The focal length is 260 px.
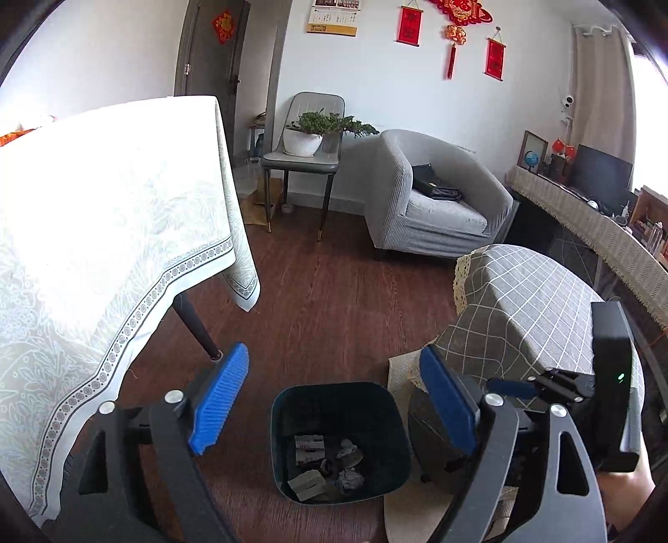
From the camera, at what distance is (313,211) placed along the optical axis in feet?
5.77

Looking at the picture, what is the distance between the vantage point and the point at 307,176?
5.476 feet

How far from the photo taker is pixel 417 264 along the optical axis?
135.8 centimetres

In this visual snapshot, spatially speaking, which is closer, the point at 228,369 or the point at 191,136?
the point at 228,369

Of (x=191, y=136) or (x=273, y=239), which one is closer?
(x=191, y=136)

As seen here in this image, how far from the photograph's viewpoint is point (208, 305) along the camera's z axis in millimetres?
918

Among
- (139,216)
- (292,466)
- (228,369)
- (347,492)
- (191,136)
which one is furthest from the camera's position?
(292,466)

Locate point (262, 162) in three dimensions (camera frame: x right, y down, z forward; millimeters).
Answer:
(-361, -592, 1205)

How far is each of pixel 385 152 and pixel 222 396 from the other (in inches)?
47.62

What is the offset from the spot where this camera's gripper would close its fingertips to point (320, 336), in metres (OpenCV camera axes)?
(-0.042, 0.174, 0.753)

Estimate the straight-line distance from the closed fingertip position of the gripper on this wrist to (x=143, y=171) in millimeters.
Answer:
273

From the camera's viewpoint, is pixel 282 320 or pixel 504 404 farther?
pixel 282 320

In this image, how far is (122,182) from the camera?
0.610 feet

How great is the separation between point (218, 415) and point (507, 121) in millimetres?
2060

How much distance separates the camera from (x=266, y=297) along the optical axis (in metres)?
1.00

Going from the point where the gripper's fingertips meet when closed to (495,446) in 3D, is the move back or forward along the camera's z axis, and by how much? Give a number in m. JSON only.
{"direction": "back", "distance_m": 0.080}

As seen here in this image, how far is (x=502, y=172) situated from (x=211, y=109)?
1916 mm

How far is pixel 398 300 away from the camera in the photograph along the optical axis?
1.09m

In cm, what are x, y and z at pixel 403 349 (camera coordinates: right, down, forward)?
(25.7, 26.2, 87.5)

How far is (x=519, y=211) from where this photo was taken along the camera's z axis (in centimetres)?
135.0

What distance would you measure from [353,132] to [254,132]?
189.9cm

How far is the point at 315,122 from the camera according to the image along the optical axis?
110.8cm

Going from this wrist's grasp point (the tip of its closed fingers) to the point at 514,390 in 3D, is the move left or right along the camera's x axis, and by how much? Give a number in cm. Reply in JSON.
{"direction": "right", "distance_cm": 16.9}

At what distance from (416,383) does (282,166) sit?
1.15 metres

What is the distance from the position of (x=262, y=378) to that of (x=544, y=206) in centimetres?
169.9

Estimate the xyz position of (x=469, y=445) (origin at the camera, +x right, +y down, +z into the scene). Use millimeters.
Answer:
(45, 56, 62)

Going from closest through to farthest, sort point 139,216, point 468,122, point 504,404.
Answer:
point 504,404
point 139,216
point 468,122
